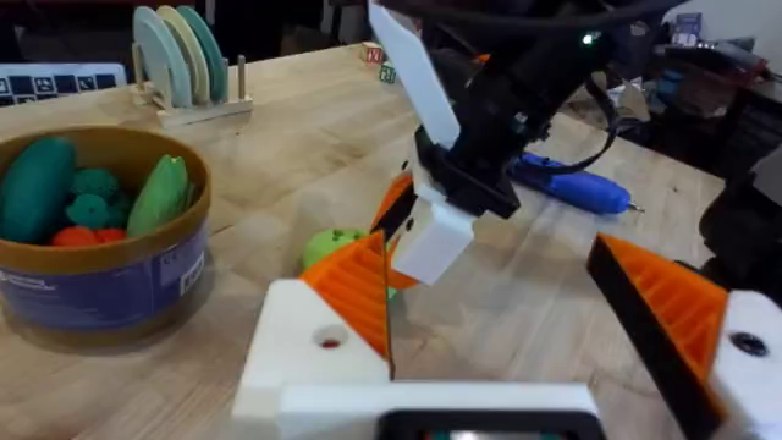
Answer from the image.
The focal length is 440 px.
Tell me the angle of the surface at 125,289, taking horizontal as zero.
86 deg
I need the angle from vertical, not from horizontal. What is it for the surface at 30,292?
4 deg
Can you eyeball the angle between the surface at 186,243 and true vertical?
4 deg
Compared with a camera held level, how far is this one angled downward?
35 deg
